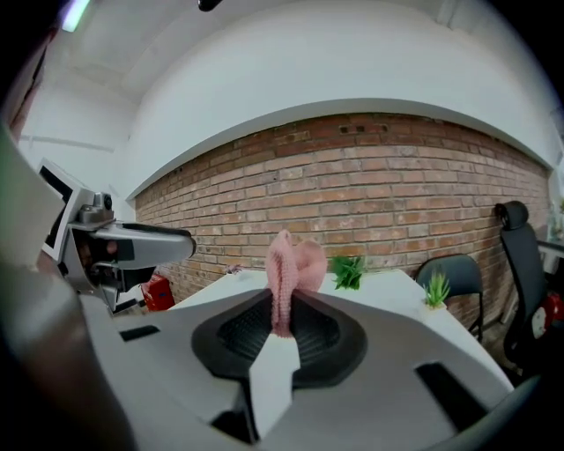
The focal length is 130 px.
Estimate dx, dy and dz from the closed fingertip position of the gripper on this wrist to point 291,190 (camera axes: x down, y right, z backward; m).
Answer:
(-0.194, 0.047, -0.469)

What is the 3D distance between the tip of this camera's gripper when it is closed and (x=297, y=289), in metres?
0.021

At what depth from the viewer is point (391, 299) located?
0.285m

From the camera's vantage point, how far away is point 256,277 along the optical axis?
577 mm

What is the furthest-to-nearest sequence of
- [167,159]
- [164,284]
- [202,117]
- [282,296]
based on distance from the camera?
[164,284] > [167,159] > [202,117] > [282,296]

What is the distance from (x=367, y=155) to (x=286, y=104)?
1.259 feet

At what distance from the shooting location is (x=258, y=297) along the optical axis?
92 mm

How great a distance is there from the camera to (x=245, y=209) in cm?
65.1

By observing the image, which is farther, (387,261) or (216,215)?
(216,215)

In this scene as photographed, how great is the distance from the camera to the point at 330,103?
0.384m

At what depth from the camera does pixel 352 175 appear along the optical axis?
494mm

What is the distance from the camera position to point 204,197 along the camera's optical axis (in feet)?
2.419

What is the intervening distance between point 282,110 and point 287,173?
0.857 ft

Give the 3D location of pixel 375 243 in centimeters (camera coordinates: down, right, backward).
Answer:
(8.7, 38.7, -47.9)

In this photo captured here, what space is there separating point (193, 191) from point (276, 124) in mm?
657

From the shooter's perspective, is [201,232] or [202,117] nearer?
[202,117]

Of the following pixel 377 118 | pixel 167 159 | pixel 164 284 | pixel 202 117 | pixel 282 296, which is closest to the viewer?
pixel 282 296

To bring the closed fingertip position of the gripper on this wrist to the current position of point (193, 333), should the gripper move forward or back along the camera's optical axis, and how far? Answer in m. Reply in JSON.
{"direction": "back", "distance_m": 0.067}

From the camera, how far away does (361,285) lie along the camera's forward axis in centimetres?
39.9

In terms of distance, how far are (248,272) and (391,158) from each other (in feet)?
2.769

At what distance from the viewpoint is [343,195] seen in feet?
1.673

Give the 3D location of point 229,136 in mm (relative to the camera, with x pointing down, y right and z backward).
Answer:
(-421, -258, -561)

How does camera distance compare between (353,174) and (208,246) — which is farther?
(208,246)

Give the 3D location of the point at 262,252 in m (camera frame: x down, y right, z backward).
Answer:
(0.146, -0.098, -0.638)

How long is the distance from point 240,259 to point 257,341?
65.0cm

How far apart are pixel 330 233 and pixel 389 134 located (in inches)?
20.59

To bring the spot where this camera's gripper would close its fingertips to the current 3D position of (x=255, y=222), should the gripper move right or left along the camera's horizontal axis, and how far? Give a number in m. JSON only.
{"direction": "left", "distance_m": 0.125}
